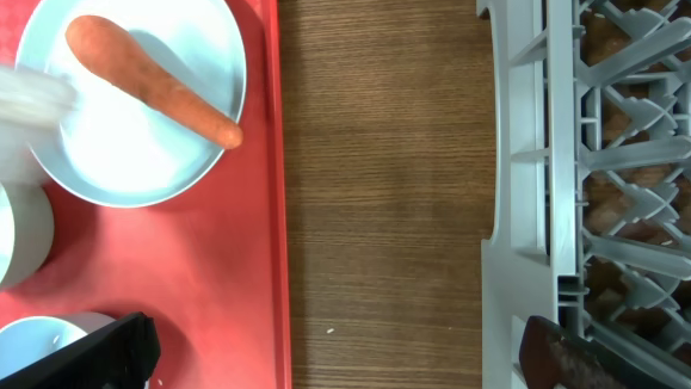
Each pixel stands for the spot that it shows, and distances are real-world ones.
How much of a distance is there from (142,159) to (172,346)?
146 mm

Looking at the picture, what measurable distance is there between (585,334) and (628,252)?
6.9 cm

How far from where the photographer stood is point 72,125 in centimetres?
29.9

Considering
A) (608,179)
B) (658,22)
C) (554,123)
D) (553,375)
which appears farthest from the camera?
(608,179)

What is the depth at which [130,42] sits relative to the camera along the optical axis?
0.868 feet

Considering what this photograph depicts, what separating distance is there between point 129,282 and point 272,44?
213mm

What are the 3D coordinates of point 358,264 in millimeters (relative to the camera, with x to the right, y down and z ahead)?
(9, 50, 280)

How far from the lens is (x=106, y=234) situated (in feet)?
0.982

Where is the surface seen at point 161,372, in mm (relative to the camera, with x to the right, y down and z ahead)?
(-142, 138, 295)

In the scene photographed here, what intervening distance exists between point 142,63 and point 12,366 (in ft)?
0.804

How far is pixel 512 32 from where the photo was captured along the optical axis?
210mm

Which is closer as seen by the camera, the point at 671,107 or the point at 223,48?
the point at 671,107

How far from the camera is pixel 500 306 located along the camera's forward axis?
0.233 m

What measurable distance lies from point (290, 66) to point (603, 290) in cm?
26.4

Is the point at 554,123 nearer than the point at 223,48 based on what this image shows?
Yes

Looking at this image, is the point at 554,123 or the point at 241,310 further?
the point at 241,310

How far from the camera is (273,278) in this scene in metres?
0.284

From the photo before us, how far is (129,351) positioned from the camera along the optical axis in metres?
0.083

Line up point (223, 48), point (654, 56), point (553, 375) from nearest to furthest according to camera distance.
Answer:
1. point (553, 375)
2. point (654, 56)
3. point (223, 48)

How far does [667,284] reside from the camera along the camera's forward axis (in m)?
0.226

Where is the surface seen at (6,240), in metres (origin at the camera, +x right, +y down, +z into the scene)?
(-0.268, 0.036, 0.296)

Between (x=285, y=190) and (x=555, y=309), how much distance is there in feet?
0.610

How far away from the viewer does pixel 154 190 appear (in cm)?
28.9
